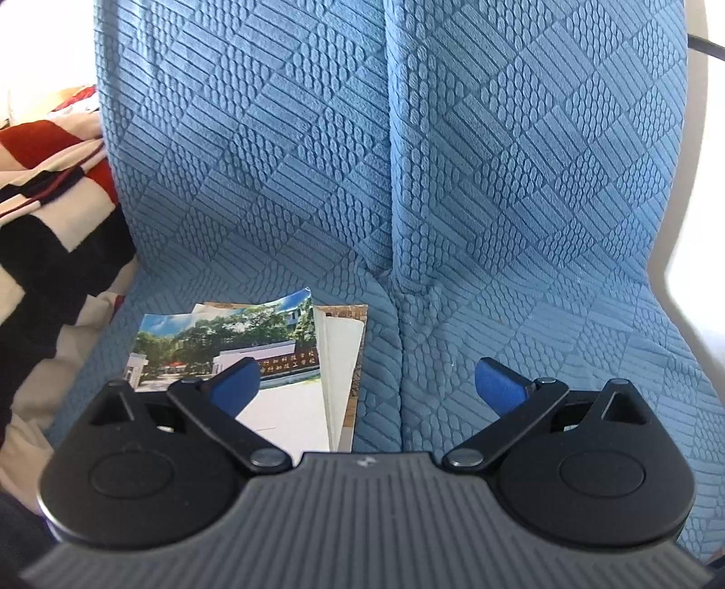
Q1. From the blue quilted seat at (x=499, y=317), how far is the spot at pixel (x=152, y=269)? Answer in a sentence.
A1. A string stretched from the blue quilted seat at (x=499, y=317) to the spot at pixel (x=152, y=269) would measure 17.3 inches.

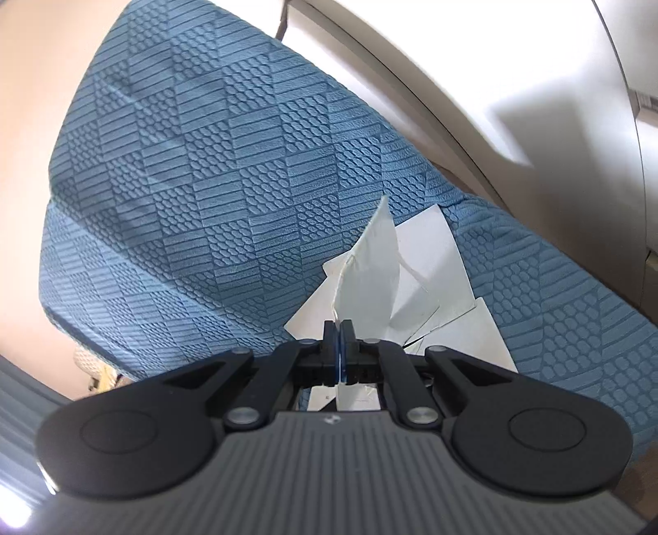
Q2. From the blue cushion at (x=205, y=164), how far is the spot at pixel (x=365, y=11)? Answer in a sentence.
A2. A string stretched from the blue cushion at (x=205, y=164) to the spot at pixel (x=365, y=11) would measure 10.3 inches.

